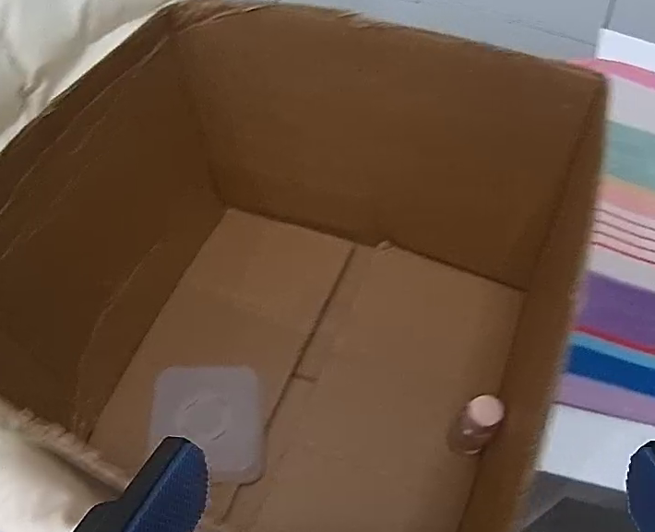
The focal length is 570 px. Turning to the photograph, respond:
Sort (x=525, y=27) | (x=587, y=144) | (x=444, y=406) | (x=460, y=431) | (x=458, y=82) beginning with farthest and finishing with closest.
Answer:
(x=525, y=27) → (x=444, y=406) → (x=460, y=431) → (x=458, y=82) → (x=587, y=144)

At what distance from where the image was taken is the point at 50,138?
1.019ft

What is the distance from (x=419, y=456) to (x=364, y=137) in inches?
8.83

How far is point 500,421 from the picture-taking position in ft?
1.070

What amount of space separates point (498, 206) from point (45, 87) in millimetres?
414

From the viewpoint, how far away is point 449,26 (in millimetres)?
1338

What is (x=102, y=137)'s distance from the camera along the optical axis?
354 mm

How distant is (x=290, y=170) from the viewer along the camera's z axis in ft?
1.472

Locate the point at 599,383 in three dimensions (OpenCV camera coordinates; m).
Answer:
(0.183, 0.080, 0.349)

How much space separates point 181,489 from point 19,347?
0.290m

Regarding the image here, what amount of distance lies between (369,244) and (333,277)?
0.043 meters

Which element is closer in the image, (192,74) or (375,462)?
(375,462)

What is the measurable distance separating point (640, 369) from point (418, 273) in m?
0.192

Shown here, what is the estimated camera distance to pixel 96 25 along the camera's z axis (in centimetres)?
46.4

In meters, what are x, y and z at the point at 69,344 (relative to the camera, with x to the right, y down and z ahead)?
(-0.191, 0.054, 0.384)

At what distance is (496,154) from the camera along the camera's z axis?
0.345 metres

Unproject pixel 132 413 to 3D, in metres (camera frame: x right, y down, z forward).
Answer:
(-0.154, 0.111, 0.413)

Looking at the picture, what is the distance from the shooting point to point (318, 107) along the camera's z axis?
38.3 cm

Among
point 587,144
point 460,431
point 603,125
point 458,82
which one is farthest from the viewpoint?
point 460,431

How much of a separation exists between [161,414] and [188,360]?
6.5 centimetres

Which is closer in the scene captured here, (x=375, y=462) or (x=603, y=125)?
(x=603, y=125)

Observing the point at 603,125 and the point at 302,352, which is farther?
the point at 302,352

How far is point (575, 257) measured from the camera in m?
0.224
